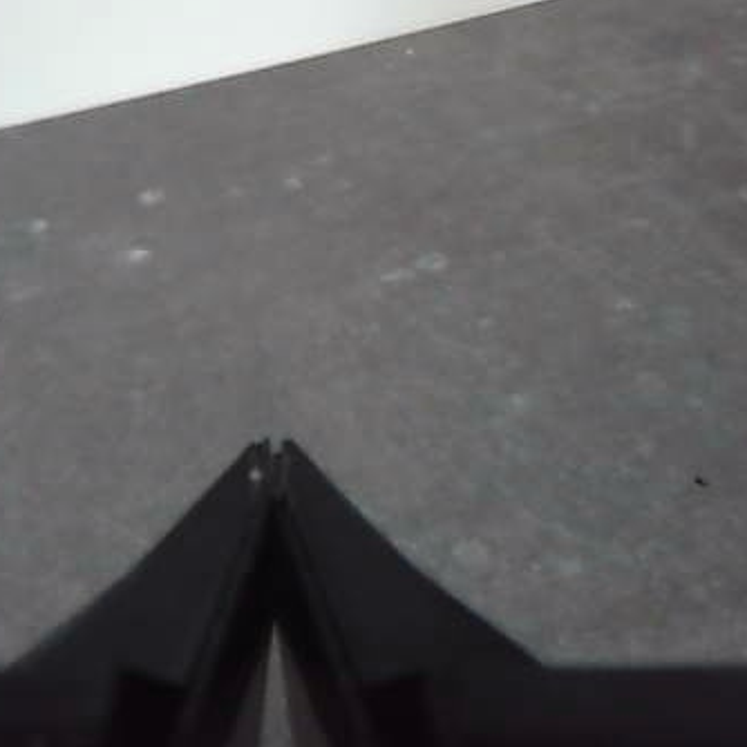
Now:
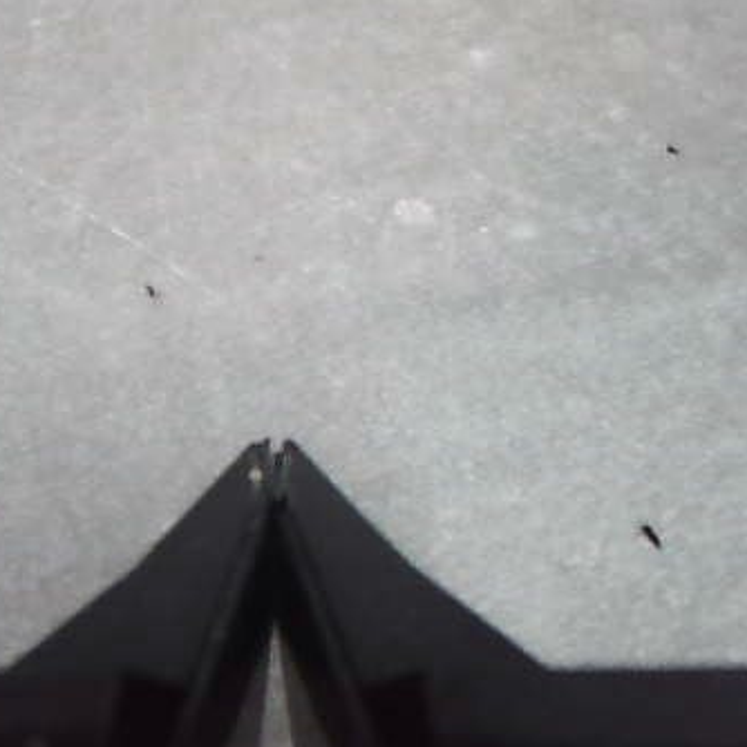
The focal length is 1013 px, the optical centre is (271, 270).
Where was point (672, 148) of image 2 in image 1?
[699, 480]
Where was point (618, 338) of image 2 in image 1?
hidden
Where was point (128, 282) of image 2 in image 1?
hidden
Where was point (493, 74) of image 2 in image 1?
[532, 418]
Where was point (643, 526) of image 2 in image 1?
out of view
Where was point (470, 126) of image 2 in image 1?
[516, 468]
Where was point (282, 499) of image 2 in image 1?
on the gripper
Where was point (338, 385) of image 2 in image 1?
hidden
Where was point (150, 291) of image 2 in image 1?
hidden
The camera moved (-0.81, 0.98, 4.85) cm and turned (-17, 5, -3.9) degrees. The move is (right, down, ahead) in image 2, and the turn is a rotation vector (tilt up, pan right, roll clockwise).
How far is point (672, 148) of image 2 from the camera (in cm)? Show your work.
In image 1: (699, 480)
Lens distortion: small
Without the rotation = (699, 480) rotated by (17, -5, 3.9) degrees = (586, 199)
Shift in x = 586 - 672 = -86 px
Pixels from centre = 586 - 271 = 315 px
Depth = (focal length * move right - pixels from centre * move ahead) / shift = (1013 * (-0.81) - 315 * 4.85) / (-86) = (-820.53 - 1527.75) / (-86) = -2348.28 / (-86) = 27.3 cm
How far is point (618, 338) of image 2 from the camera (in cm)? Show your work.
In image 1: hidden, so can't triangulate
Depth ~ 22.9 cm
